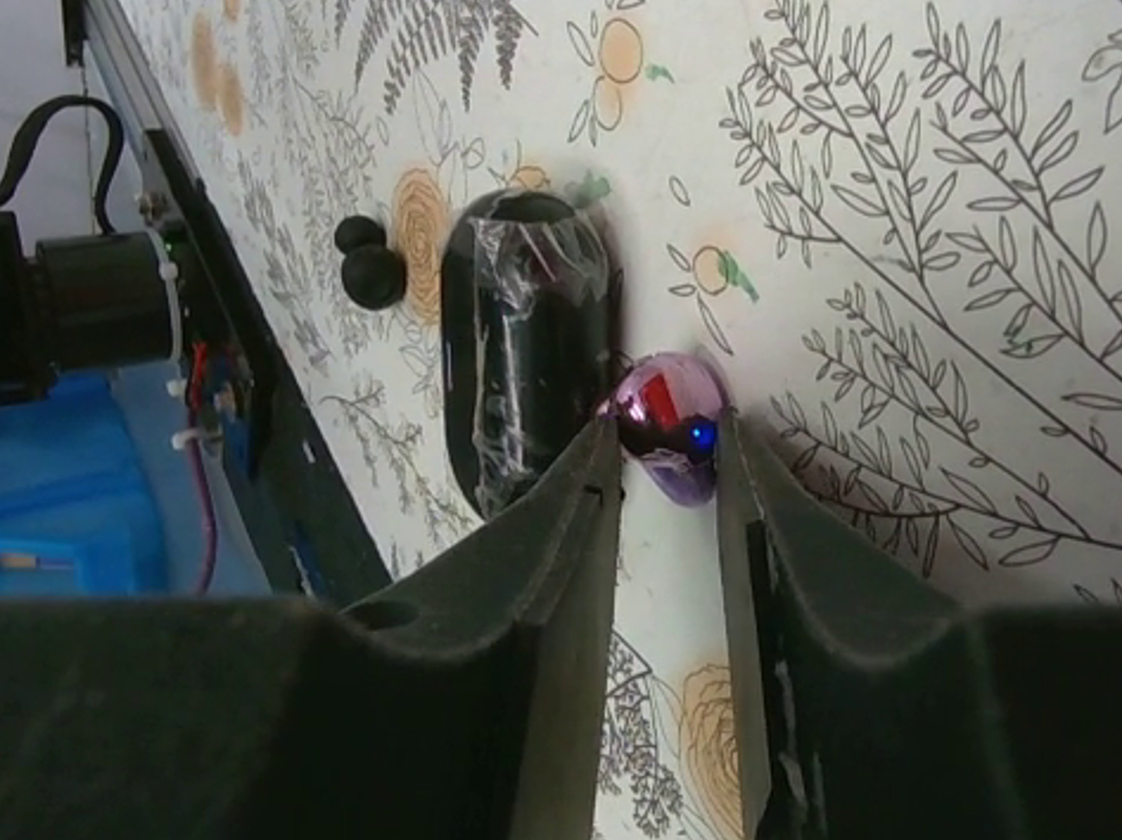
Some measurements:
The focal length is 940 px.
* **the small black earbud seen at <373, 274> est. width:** 1.6 centimetres.
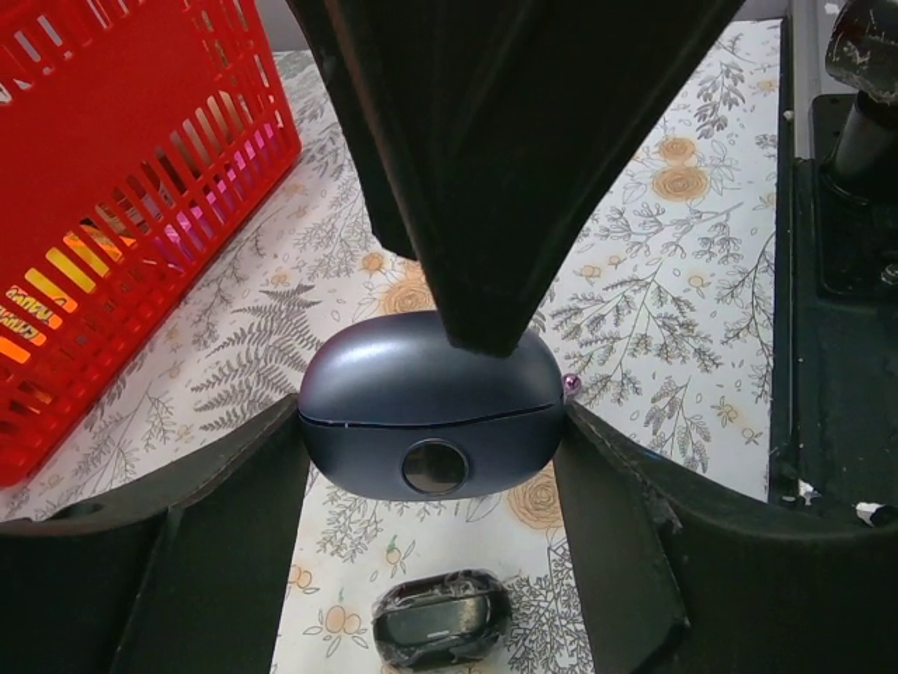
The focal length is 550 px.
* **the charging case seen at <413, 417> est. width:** 4.3 centimetres.
